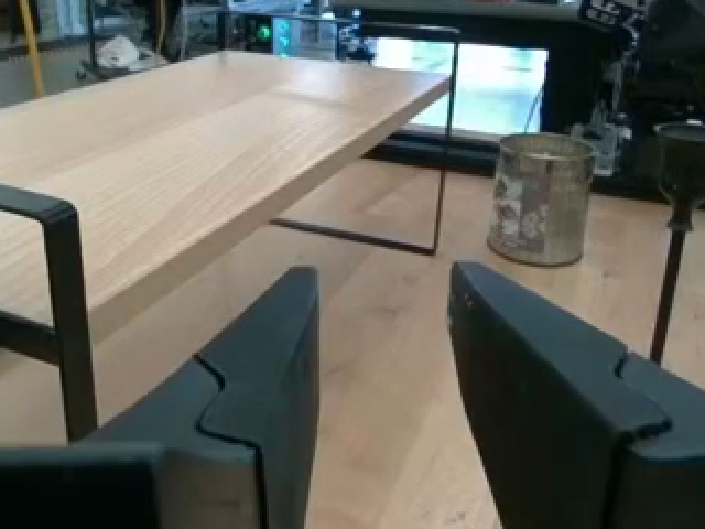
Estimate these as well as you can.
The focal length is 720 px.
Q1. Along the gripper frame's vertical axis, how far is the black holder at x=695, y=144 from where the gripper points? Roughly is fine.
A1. The up/down offset of the black holder at x=695, y=144 from the tool axis, in the gripper's own frame, is 4 cm down.

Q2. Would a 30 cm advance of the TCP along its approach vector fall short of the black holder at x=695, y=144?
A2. No.

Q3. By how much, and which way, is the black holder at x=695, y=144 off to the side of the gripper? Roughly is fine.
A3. Roughly 15 cm to the right for the black holder at x=695, y=144.

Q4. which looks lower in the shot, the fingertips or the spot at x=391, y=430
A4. In the shot, the spot at x=391, y=430 appears lower than the fingertips.

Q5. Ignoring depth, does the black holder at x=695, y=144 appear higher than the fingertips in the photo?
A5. Yes.

